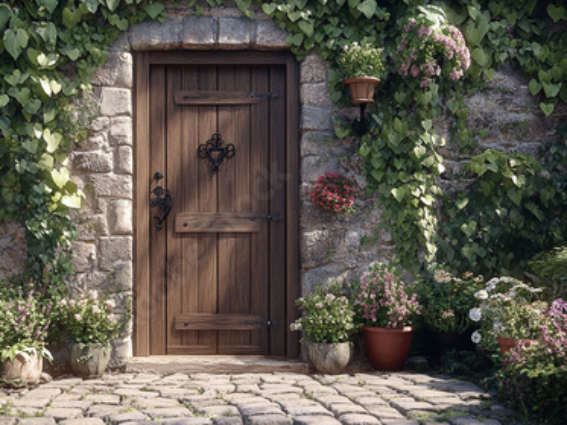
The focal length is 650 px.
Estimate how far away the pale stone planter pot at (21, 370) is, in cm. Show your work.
Edge pixels: (2, 368), (43, 368)
True size: about 25.4 cm
Apparent size = 43 - 2 = 41 px
Distance = focal length * true size / apparent size = 650 * 25.4 / 41 = 402.7 cm
